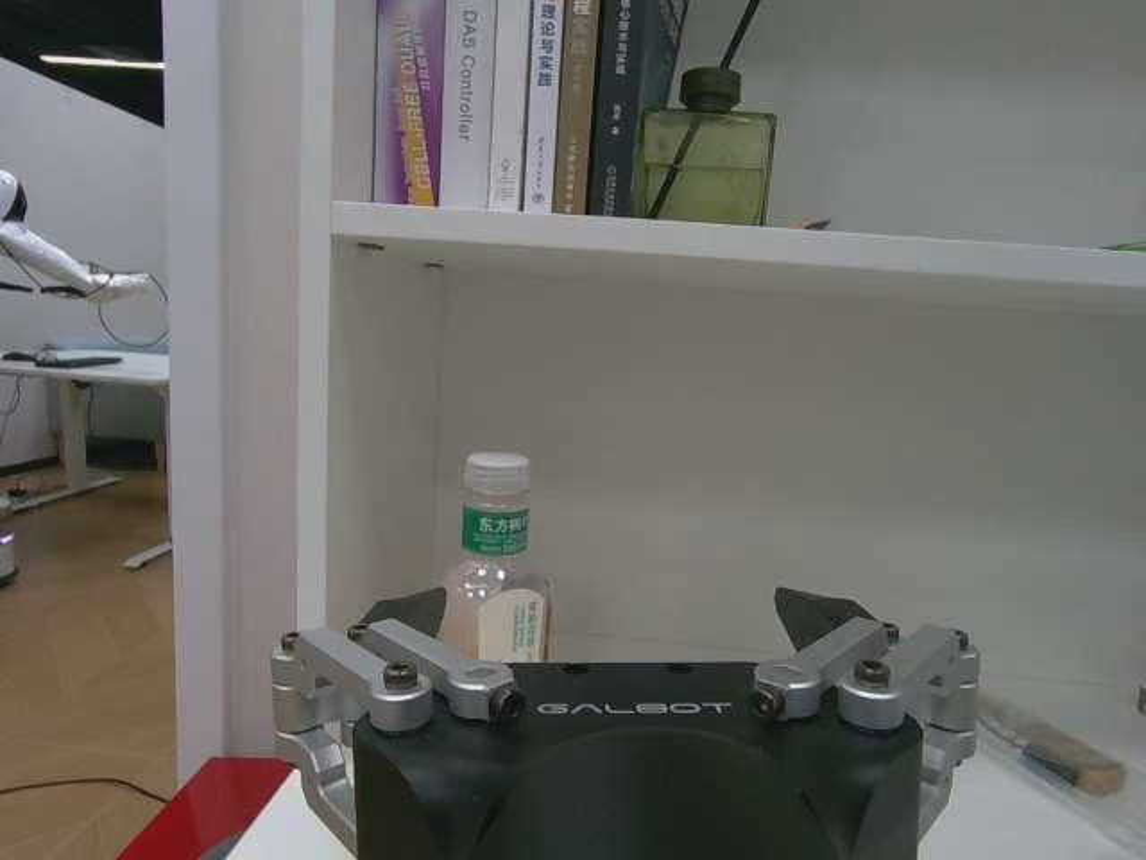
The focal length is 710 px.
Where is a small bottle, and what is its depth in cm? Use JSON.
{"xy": [726, 165], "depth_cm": 47.0}
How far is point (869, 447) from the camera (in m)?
0.613
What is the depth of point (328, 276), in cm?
38.8
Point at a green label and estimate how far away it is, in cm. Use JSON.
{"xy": [491, 533], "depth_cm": 42.3}
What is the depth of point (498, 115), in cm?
41.9
